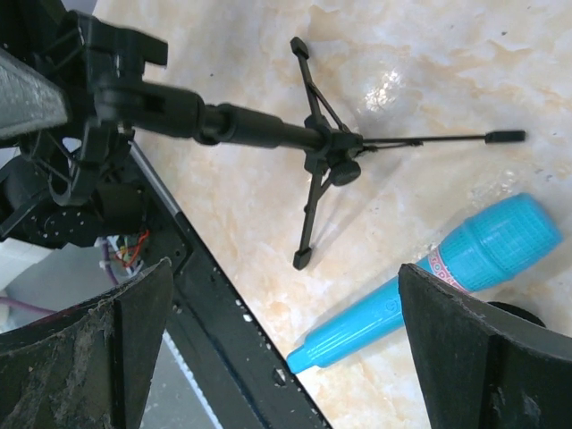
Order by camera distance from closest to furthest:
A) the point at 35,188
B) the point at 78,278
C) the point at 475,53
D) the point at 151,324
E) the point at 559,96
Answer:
the point at 151,324 → the point at 559,96 → the point at 475,53 → the point at 35,188 → the point at 78,278

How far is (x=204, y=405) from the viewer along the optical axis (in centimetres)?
42.7

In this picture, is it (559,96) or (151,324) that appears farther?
(559,96)

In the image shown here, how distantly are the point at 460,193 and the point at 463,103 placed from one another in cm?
6.3

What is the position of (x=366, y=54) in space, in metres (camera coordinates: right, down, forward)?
(0.064, -0.127, 0.305)

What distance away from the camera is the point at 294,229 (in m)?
0.354

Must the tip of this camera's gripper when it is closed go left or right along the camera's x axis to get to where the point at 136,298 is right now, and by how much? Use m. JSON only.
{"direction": "left", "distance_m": 0.044}

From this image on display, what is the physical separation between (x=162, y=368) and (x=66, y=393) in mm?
428

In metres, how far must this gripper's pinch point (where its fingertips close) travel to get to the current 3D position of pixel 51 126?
0.128

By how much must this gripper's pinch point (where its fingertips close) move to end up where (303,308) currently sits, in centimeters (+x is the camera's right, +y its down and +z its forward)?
(1.6, 6.5, 20.4)

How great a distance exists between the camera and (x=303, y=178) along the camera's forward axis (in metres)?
0.346

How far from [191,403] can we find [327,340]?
22.7 centimetres

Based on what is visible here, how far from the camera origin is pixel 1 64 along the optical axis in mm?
162

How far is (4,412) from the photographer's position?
6.3cm

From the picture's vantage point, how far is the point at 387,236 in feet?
0.995

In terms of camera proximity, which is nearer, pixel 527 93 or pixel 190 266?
pixel 527 93

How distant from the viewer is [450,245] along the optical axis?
24.2 cm

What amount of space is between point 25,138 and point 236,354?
0.283 m

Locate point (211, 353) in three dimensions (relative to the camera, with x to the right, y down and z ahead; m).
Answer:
(-0.080, 0.150, 0.416)

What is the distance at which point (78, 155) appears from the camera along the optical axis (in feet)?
0.586

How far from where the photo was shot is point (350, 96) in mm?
315

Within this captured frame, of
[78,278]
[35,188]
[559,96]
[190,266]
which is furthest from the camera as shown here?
[78,278]

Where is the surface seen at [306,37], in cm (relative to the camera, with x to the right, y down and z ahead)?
(1.8, -15.4, 33.7)

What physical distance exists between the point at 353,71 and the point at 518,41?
0.118 m

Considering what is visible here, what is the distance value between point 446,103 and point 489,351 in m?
0.233

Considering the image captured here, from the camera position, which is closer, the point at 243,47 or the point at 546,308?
the point at 546,308

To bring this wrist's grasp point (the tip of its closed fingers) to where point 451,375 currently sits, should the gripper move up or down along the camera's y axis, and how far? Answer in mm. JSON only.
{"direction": "down", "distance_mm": 20}
